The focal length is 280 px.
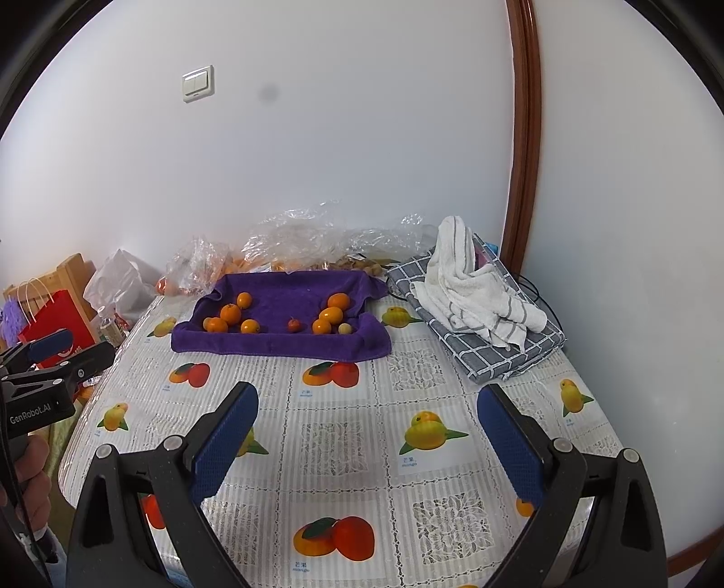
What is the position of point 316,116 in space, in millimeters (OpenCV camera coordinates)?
(-115, -431, 514)

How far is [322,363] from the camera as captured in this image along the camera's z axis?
0.420m

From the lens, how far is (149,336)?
0.460m

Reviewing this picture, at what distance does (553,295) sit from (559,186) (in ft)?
0.840

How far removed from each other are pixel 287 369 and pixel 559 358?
0.466 metres

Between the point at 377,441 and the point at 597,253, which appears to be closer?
the point at 377,441

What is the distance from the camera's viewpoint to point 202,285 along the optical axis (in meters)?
0.563

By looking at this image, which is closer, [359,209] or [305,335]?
[305,335]

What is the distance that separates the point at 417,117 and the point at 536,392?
1.993 ft

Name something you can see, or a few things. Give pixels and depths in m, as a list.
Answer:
- white striped towel (470, 289): 0.435 m
- checked grey cloth (506, 353): 0.394 m

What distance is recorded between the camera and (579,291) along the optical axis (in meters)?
0.455

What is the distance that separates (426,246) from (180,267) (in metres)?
0.589

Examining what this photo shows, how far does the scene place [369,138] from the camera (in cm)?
55.2

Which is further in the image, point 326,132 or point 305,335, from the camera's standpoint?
point 326,132

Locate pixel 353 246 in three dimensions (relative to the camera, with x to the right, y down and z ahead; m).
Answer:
(-0.031, -0.127, 0.571)

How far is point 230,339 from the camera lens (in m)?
0.419

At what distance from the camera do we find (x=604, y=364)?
0.376 metres

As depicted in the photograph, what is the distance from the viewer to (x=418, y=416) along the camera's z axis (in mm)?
342
